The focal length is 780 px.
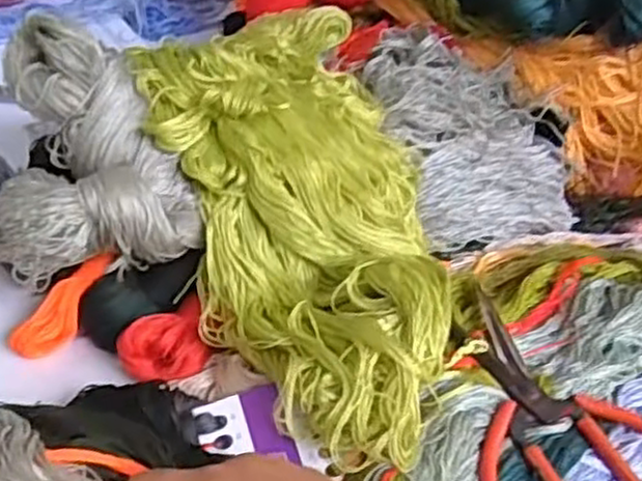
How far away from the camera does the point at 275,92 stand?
56.4 cm

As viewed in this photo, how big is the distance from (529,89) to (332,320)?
1.098 feet

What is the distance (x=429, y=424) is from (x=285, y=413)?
0.268 feet

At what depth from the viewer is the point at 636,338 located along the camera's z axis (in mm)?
504

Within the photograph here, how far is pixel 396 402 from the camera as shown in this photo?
1.402 ft

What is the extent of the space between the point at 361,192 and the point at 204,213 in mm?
105

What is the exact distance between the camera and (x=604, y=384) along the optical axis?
47.7 centimetres

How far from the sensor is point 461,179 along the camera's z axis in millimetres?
612

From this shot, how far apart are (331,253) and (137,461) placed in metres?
0.182

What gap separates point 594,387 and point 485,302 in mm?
87

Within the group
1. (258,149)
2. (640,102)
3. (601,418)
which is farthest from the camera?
(640,102)

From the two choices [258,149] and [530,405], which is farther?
[258,149]

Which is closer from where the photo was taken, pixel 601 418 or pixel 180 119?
pixel 601 418

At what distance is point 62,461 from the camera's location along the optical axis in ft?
1.291

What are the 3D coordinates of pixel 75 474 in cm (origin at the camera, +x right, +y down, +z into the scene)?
(-12.6, 12.0, 38.8)

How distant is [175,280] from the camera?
1.784 ft

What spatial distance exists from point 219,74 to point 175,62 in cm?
3.3

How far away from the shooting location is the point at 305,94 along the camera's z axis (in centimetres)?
57.5

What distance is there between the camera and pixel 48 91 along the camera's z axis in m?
0.539

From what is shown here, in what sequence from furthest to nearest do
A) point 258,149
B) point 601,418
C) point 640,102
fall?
point 640,102
point 258,149
point 601,418

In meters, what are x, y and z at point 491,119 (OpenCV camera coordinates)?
(0.139, -0.099, 0.662)

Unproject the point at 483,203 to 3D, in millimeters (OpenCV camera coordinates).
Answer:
(124, -28, 612)

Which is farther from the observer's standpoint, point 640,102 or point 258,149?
point 640,102
